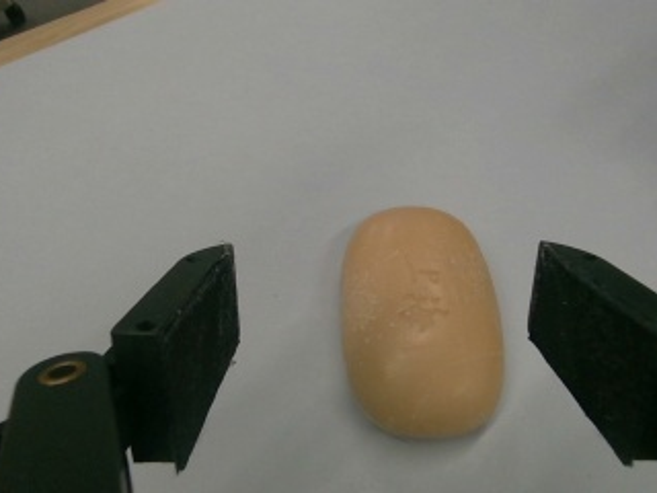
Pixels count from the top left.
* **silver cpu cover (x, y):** No silver cpu cover in this image.
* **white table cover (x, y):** x=538, y=114
